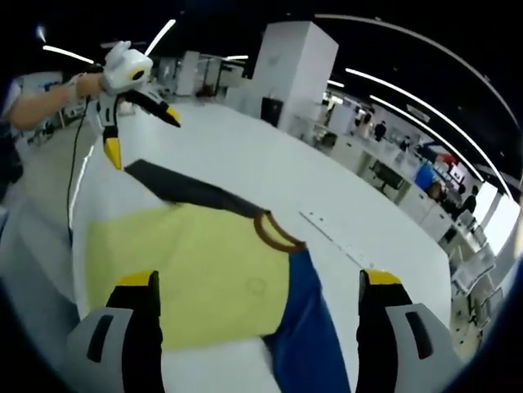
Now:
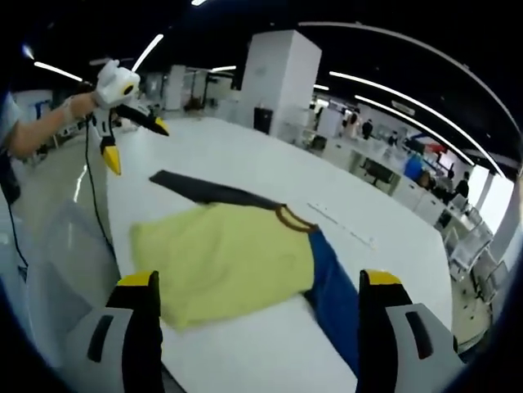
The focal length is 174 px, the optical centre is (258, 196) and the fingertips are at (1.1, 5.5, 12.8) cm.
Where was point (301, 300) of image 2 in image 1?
[259, 346]
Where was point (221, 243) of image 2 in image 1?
[177, 255]
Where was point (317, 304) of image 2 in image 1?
[278, 353]
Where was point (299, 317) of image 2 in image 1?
[251, 365]
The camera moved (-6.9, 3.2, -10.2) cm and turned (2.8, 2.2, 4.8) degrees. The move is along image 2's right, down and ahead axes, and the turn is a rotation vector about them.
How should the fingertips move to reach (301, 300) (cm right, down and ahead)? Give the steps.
Same point in image 1: (259, 346)
Lens distortion: too large to triangulate
Depth by eye ≈ 27.7 cm
Right of the camera ≈ 8.2 cm
Down from the camera ≈ 19.6 cm
Offset = (right, down, depth) − fingertips = (8.2, 19.6, 27.7) − (1.1, 5.5, 12.8) = (7.1, 14.1, 14.9) cm
Would the fingertips close on that exact spot? no
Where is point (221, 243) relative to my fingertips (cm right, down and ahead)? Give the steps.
Same point in image 1: (177, 255)
Lens distortion: too large to triangulate
Depth by eye ≈ 36.1 cm
Right of the camera ≈ -7.9 cm
Down from the camera ≈ 10.1 cm
Offset = (right, down, depth) − fingertips = (-7.9, 10.1, 36.1) − (1.1, 5.5, 12.8) = (-9.0, 4.6, 23.3) cm
Would the fingertips close on that exact spot? no
